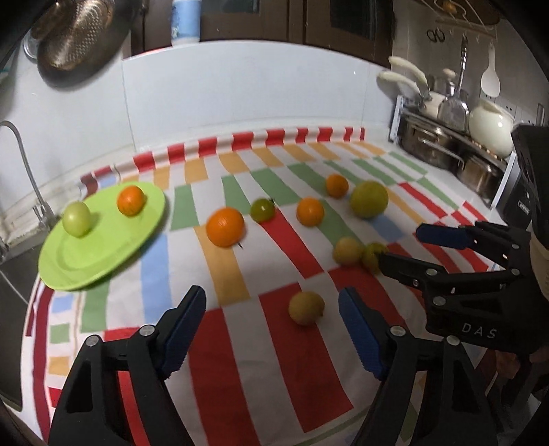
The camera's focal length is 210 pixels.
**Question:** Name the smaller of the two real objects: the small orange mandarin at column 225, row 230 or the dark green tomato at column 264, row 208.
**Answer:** The dark green tomato.

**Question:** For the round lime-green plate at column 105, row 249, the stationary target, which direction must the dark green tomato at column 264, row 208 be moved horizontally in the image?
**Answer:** Left.

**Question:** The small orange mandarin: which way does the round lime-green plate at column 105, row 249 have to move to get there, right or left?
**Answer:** Right.

